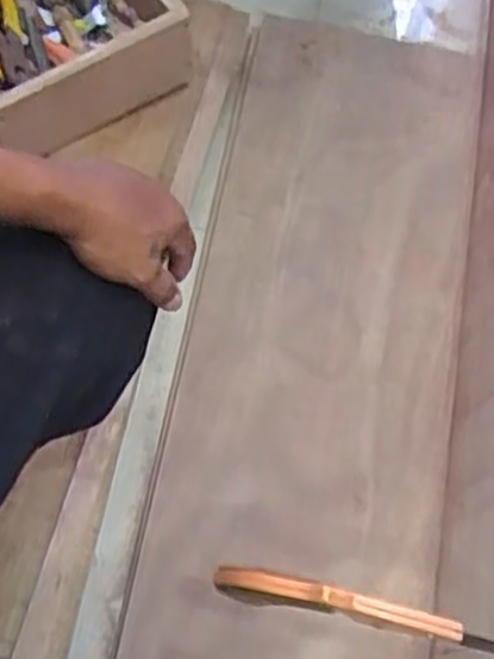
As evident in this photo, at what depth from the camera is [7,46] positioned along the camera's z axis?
922 mm

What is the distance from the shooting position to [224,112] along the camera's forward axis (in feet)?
3.34

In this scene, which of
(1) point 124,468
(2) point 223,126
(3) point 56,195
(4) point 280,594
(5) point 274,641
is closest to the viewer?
(3) point 56,195

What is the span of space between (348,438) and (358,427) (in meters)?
0.01

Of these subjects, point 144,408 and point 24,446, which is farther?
point 144,408

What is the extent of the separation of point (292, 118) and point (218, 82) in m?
0.10

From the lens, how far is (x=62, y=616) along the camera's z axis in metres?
0.79

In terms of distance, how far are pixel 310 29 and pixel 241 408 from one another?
20.85 inches

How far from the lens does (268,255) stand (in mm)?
929

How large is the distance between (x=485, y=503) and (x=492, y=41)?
2.000 feet

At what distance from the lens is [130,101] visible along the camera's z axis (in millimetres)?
1011

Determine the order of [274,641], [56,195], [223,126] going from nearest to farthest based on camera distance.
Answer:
[56,195] < [274,641] < [223,126]

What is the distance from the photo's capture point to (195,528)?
2.721ft

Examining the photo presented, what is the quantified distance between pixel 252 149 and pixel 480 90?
317 millimetres

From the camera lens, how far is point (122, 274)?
1.905 feet

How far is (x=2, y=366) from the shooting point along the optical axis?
0.53m

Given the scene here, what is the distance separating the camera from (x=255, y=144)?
0.99 m

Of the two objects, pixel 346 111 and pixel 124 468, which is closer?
pixel 124 468

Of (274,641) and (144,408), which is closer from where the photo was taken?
(274,641)

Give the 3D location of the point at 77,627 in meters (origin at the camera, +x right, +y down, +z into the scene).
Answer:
(-0.164, 0.288, 0.817)

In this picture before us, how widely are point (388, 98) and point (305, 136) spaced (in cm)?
12.9

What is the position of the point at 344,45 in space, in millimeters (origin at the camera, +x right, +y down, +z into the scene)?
(126, -367, 1085)

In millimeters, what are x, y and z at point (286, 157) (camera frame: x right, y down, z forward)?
(46, -202, 987)
